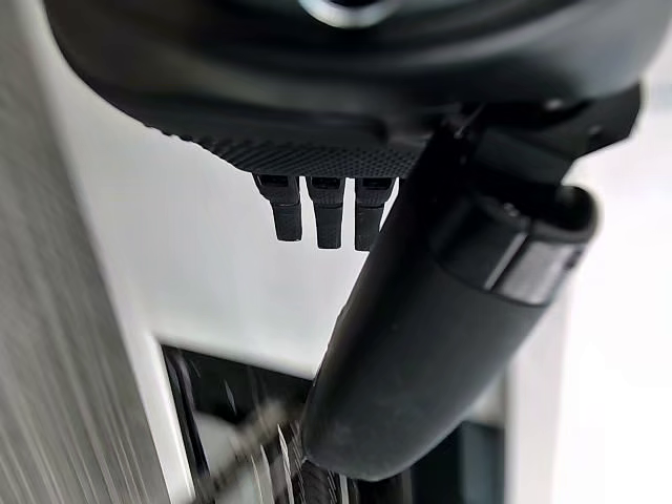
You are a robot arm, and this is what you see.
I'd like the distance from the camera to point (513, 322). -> About 46mm
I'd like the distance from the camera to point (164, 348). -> About 602mm
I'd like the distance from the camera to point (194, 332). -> About 542mm
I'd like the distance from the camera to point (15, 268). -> About 510mm
